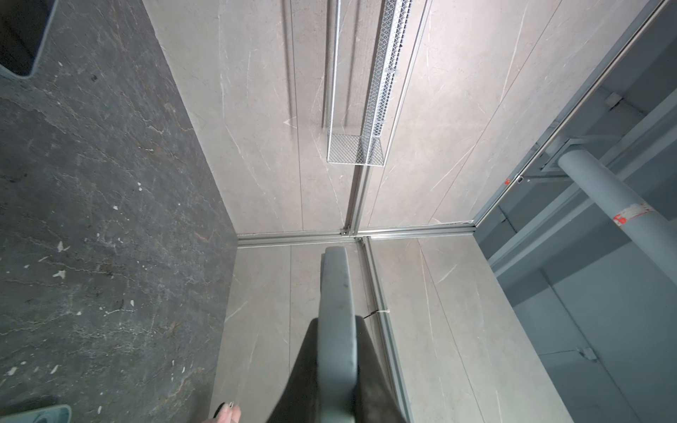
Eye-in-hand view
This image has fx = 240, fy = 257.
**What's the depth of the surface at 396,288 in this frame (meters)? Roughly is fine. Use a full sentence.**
Seen from the camera, the surface at 396,288 lies at a depth of 0.83 m.

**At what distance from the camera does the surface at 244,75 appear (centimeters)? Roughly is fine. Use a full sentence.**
In this image, the depth of the surface at 244,75 is roughly 48 cm.

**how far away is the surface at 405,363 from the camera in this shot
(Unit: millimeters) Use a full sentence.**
From the viewpoint of this photo, the surface at 405,363 is 688 mm away.

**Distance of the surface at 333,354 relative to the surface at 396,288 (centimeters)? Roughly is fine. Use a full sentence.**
The surface at 396,288 and the surface at 333,354 are 83 cm apart.

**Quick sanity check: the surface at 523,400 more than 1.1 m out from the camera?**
No.

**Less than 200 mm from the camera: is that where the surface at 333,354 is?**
Yes.

